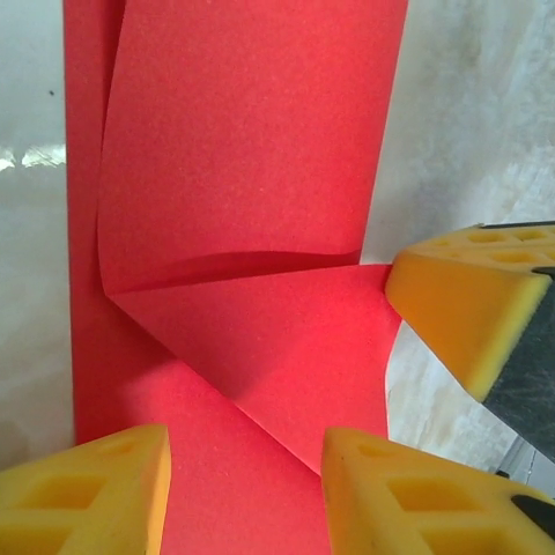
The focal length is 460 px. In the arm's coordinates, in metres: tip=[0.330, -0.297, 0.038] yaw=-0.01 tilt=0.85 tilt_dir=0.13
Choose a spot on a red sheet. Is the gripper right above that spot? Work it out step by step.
Red sheet: at (236, 328)
Going straight down, the gripper lands at: (181, 407)
Error right in the picture ≈ 0.017 m
Error up in the picture ≈ 0.014 m
Picture right, in the arm's axes = (cos(yaw), sin(yaw)) = (cos(-0.01), sin(-0.01)) = (1.000, -0.010)
Picture up, in the arm's axes = (-sin(yaw), cos(yaw)) = (0.010, 1.000)
Move = error right * picture right + error up * picture up = 0.017 * (1.000, -0.010) + 0.014 * (0.010, 1.000) = (0.017, 0.014) m
Goal = tip + move = (0.330, -0.297) + (0.017, 0.014) = (0.347, -0.283) m
Length of the move = sqrt(0.017^2 + 0.014^2) = 0.022 m
Lined up (within 0.02 m)? 0.022 >= 0.02, so no
